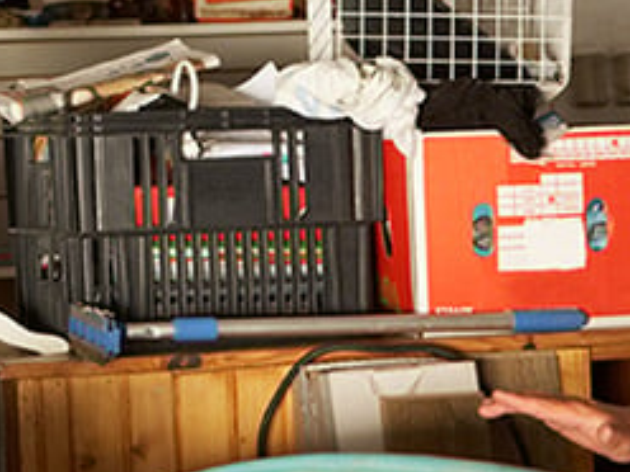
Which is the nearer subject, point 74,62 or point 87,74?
point 87,74

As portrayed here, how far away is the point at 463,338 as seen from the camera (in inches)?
125

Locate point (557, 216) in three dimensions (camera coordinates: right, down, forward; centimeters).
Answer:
(39, -3, 327)

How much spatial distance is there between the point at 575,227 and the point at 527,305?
0.15 m

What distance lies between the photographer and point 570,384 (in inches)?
127

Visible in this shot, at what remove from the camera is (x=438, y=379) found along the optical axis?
121 inches

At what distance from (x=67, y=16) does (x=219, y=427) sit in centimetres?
136

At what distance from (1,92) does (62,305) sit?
1.35 ft

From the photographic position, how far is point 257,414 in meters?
3.08

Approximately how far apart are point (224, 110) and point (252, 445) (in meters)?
0.52

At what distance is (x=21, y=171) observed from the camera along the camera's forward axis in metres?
3.39

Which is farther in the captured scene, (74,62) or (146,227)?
(74,62)

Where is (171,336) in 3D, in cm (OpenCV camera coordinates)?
(-22, 15, 304)

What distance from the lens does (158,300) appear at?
10.3 ft

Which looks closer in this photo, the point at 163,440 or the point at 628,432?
the point at 628,432

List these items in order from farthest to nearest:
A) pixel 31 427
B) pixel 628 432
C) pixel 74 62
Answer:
1. pixel 74 62
2. pixel 31 427
3. pixel 628 432

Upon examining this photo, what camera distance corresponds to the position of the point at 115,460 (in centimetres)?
302

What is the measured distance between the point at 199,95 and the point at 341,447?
2.10 feet

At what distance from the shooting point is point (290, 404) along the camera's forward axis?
10.0 feet

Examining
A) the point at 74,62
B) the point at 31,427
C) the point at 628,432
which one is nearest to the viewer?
the point at 628,432

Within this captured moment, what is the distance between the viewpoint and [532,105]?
3.30 meters

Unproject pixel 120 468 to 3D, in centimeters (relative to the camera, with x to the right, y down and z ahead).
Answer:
(-29, 35, 302)

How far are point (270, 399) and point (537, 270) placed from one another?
1.65 feet
